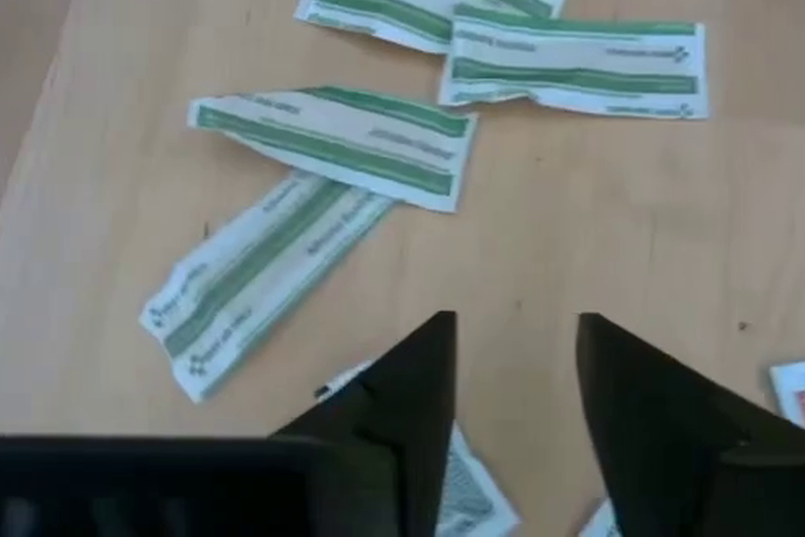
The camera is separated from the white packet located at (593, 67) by 175 millimeters.
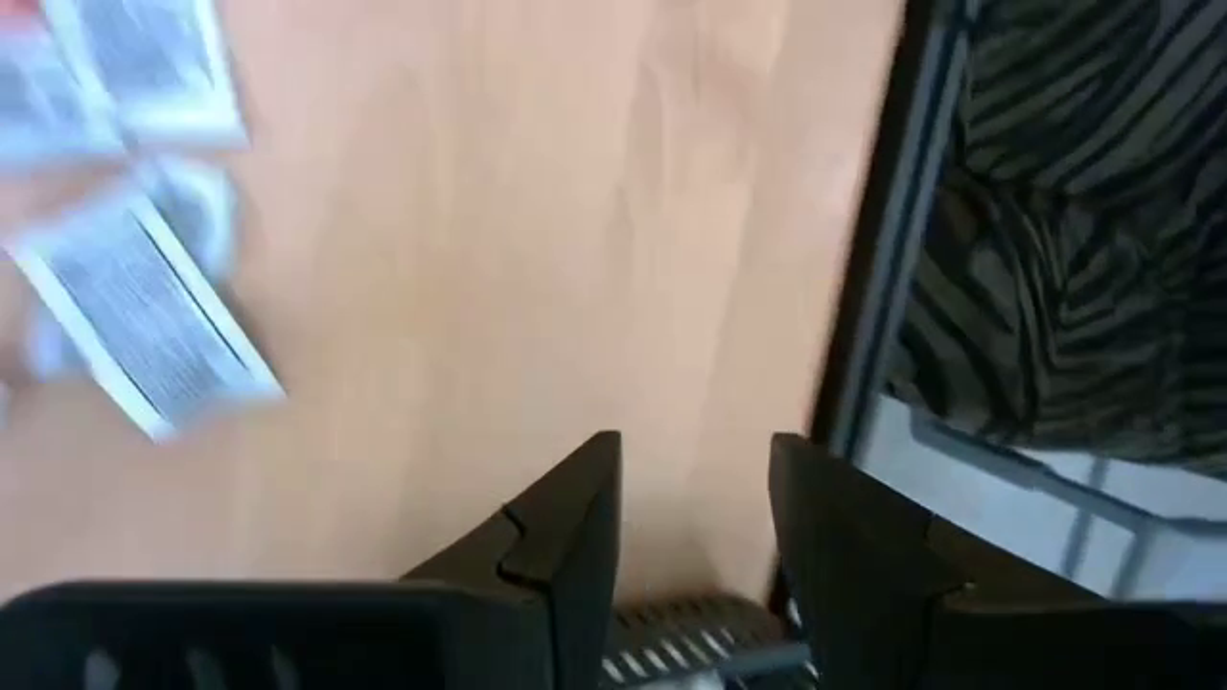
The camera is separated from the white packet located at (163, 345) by 170 millimeters.
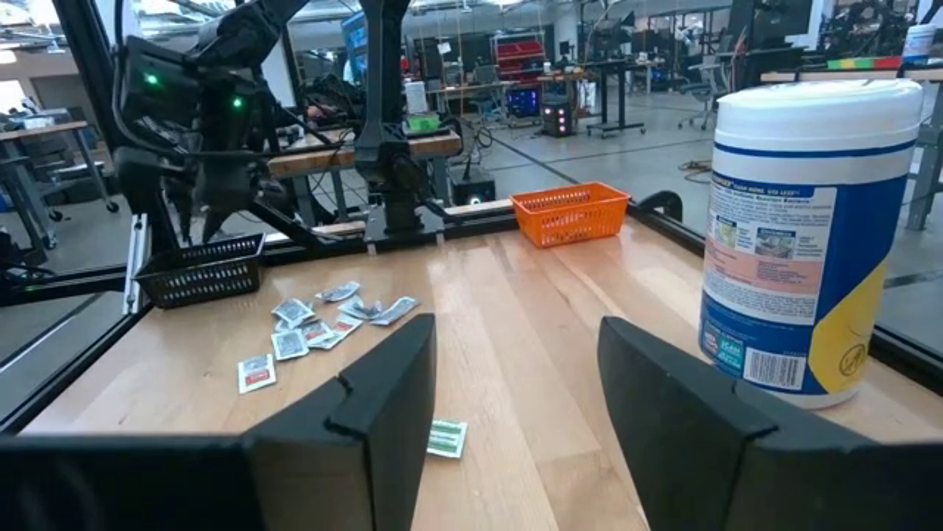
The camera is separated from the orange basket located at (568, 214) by 679 millimeters.
